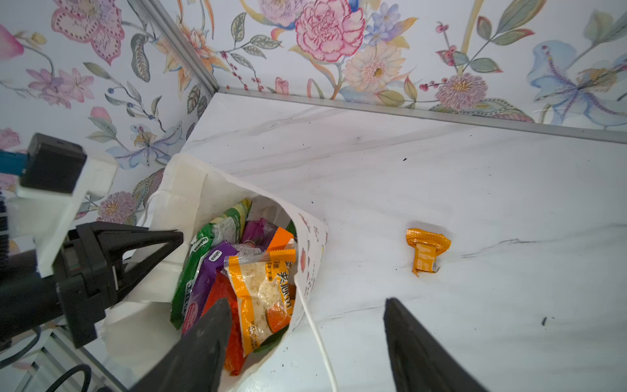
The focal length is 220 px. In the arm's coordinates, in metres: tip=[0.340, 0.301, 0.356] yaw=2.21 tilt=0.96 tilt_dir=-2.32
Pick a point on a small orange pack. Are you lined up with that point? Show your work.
Small orange pack: at (427, 249)
Spot straight below the gripper: (351, 306)
Error right in the image ~ 0.140 m
Error up in the image ~ 0.081 m
Image right, in the arm's axes = (cos(yaw), sin(yaw)) = (cos(2.21), sin(2.21)) = (-0.597, 0.803)
Image up, in the arm's axes = (-sin(yaw), cos(yaw)) = (-0.803, -0.597)
Move = error right * image right + error up * image up = 0.140 * (-0.597, 0.803) + 0.081 * (-0.803, -0.597) = (-0.149, 0.064) m
New position = tip + move = (0.340, 0.301) + (-0.149, 0.064) = (0.191, 0.365) m
Length of the move = sqrt((-0.149)**2 + 0.064**2) = 0.162 m
Lined up (within 0.02 m)? 0.162 >= 0.02, so no
